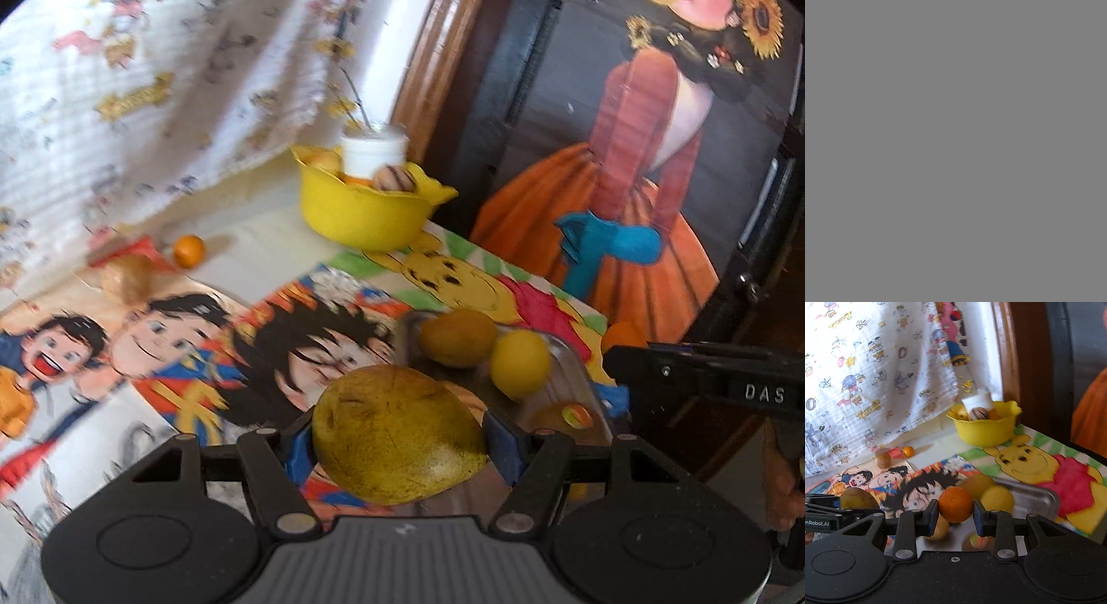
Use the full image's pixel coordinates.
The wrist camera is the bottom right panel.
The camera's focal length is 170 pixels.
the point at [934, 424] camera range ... 57.4 cm
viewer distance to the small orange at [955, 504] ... 13.3 cm
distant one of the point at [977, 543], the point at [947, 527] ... the point at [947, 527]
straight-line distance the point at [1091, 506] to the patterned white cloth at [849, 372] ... 62.4 cm
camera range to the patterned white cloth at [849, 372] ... 35.0 cm
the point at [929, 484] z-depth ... 38.8 cm
